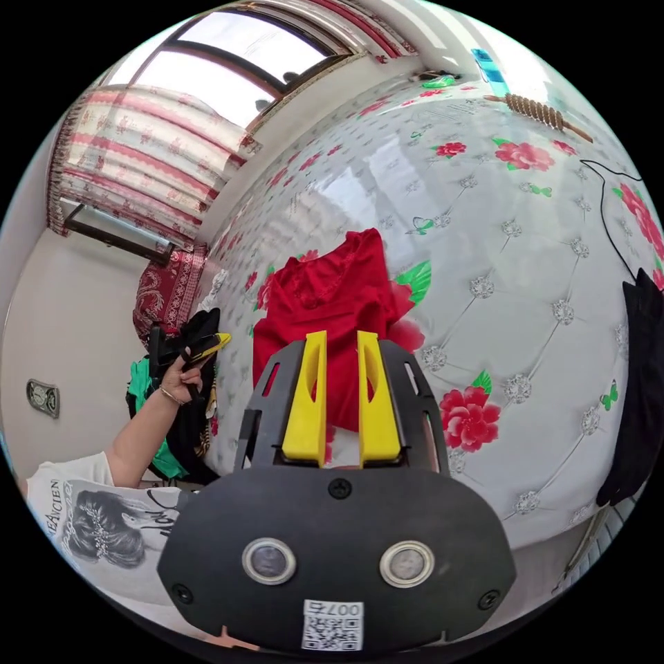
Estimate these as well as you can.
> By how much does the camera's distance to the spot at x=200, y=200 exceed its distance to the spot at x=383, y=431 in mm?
1522 mm
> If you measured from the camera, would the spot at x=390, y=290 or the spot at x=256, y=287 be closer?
The spot at x=390, y=290
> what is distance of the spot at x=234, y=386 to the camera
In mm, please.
710 mm
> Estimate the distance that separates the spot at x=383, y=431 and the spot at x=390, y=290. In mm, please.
361 mm
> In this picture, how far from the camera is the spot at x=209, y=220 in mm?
1904 mm
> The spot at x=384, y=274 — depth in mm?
394 mm
